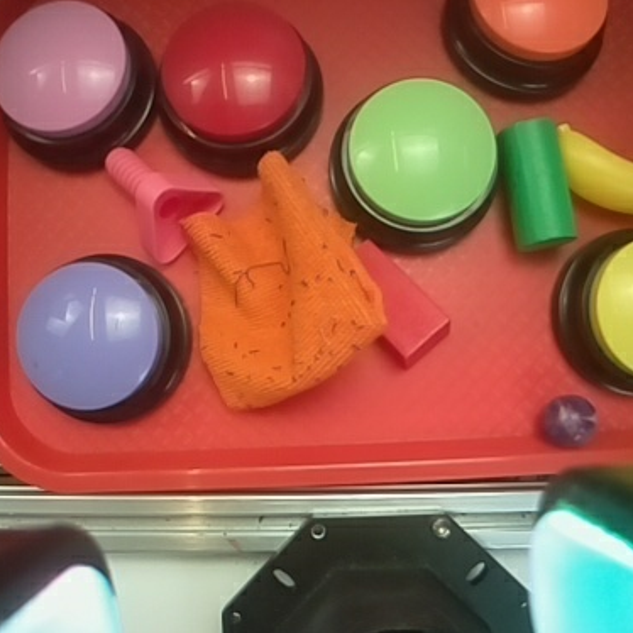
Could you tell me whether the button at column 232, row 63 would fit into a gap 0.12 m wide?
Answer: Yes.
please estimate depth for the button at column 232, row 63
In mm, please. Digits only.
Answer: 256
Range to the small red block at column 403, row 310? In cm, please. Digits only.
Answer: 27.3
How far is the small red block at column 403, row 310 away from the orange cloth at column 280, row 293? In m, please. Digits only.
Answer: 0.060
